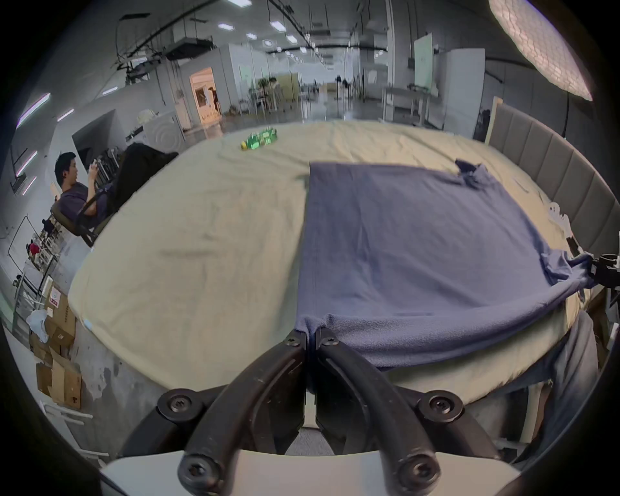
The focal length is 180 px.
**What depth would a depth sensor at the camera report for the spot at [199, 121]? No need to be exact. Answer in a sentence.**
It's 508 cm away.

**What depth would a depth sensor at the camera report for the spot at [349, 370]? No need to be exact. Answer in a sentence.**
It's 6 cm away.

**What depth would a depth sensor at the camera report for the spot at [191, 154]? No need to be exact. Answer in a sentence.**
It's 78 cm away.

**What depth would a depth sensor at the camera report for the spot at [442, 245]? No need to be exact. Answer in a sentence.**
It's 24 cm away.

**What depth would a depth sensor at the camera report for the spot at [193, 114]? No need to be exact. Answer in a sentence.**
It's 478 cm away.

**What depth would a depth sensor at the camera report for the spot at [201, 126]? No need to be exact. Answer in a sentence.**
It's 487 cm away.

